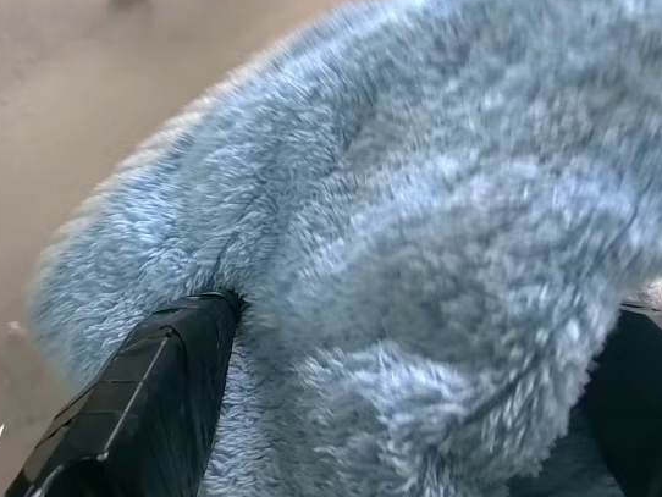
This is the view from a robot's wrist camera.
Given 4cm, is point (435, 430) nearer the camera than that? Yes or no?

no

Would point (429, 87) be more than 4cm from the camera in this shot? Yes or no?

yes

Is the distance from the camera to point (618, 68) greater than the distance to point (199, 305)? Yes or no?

no

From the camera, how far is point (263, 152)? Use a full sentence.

The camera depth at point (263, 152) is 9.5cm.

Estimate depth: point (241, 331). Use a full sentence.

The depth of point (241, 331) is 9.5cm.

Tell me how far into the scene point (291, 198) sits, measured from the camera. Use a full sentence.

The distance from the camera to point (291, 198) is 9.3cm.

